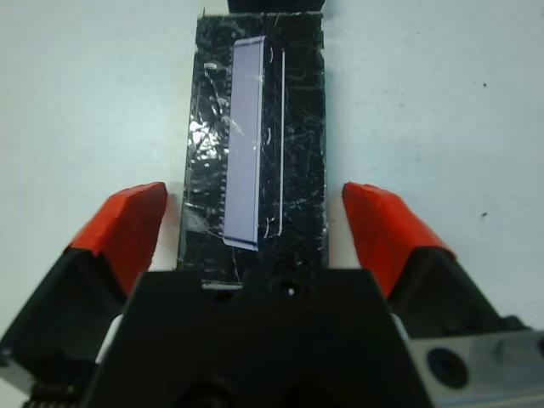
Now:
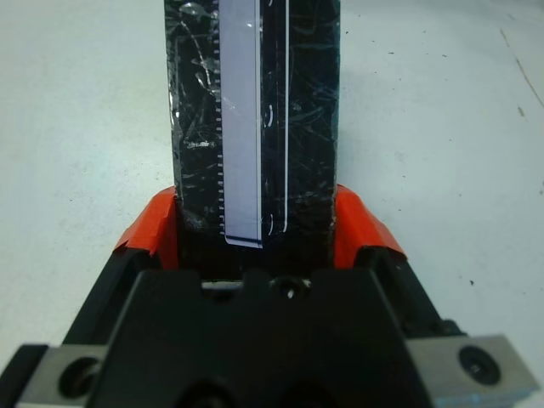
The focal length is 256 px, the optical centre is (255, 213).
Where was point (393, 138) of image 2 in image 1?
out of view
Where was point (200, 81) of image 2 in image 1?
moved
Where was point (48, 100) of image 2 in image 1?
[63, 14]
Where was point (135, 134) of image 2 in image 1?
[151, 24]
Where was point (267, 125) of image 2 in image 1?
moved
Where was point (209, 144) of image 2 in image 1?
moved
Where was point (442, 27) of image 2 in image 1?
out of view
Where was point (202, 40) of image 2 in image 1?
moved
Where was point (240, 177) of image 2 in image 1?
moved
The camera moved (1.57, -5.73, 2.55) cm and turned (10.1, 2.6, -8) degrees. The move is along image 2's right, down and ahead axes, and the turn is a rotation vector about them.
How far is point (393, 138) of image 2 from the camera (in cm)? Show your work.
In image 1: out of view, so can't triangulate
Estimated depth ≈ 16.5 cm
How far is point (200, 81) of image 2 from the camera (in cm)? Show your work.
In image 1: it moved, so can't triangulate
Estimated depth ≈ 9.6 cm
